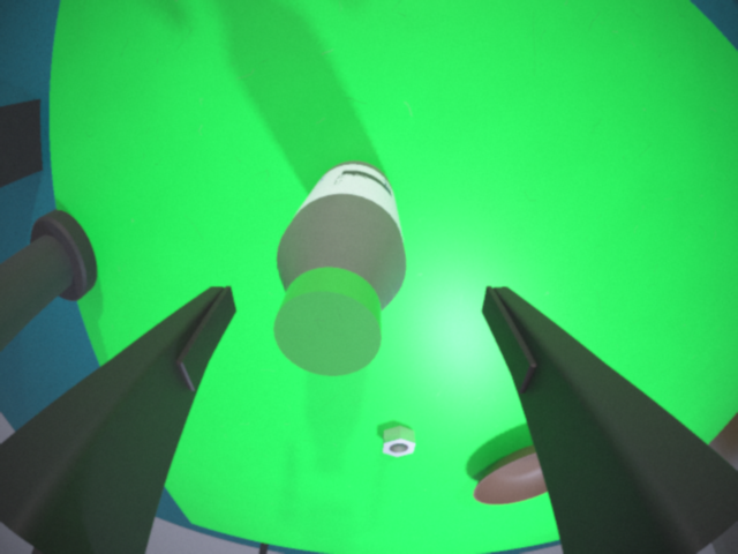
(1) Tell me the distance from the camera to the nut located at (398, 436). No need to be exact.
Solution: 31 cm
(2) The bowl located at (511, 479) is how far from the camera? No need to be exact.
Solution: 39 cm
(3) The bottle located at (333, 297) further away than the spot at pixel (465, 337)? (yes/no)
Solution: no
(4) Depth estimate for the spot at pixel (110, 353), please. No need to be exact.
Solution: 29 cm
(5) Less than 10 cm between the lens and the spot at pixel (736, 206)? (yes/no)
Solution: no
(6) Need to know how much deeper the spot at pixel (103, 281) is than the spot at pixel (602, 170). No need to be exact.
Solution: 5 cm
